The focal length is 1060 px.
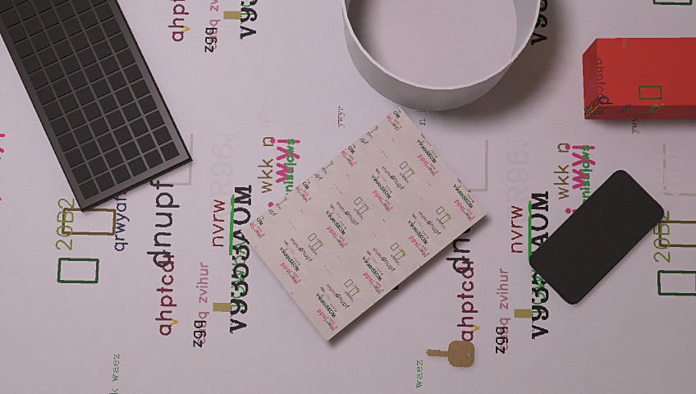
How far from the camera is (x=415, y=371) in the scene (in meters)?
1.126

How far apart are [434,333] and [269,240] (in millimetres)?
202

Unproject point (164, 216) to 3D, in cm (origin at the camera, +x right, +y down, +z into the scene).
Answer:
(-19.8, 2.1, 114.7)

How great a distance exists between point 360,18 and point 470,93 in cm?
16.1

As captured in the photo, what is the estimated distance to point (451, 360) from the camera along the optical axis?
112.5 cm

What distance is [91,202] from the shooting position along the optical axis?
113.5 cm

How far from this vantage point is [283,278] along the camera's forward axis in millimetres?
1116

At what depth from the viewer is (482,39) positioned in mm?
1169

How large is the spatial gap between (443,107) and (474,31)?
98mm

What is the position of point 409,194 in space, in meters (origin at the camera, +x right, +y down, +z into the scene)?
(0.065, -0.002, 1.128)

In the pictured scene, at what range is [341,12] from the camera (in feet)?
3.862

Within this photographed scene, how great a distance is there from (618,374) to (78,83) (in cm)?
65.8

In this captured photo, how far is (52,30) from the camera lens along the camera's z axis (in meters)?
1.156

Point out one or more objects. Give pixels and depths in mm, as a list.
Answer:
- book (363, 223): 1124 mm
- key (456, 353): 1126 mm

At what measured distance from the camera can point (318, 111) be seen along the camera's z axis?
1.163 m
